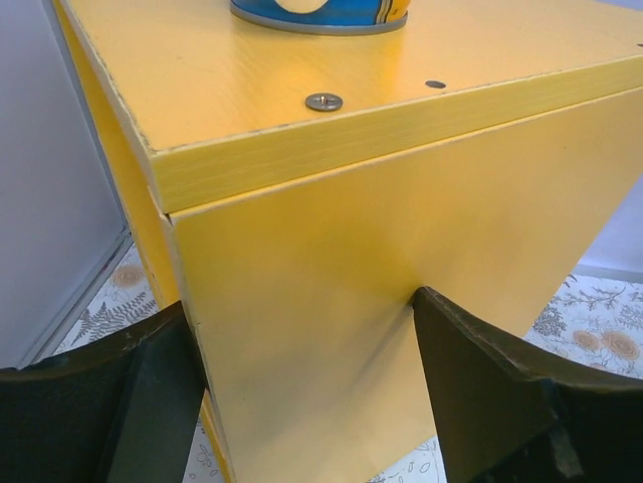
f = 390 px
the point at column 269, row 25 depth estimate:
0.12 metres
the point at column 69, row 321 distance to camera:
0.46 metres
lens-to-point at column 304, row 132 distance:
0.08 metres
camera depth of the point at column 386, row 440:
0.27 metres
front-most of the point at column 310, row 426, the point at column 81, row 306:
the point at column 310, row 426
